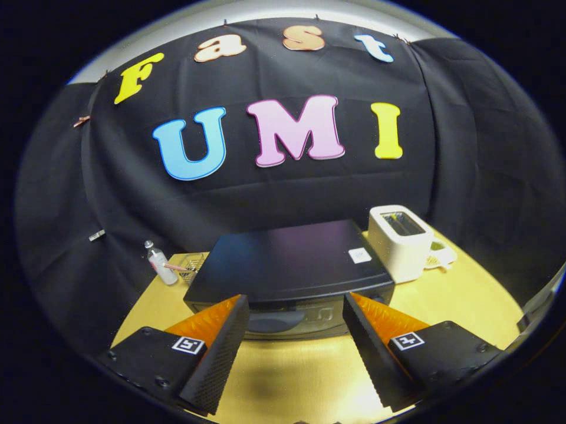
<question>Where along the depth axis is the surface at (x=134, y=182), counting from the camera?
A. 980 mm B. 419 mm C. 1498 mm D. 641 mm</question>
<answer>D</answer>
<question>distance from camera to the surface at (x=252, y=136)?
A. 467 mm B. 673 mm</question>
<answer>B</answer>
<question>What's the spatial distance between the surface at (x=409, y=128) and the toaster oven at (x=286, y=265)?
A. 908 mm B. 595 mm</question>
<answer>A</answer>
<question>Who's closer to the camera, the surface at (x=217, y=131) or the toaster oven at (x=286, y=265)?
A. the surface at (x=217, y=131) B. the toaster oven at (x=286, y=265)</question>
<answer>B</answer>
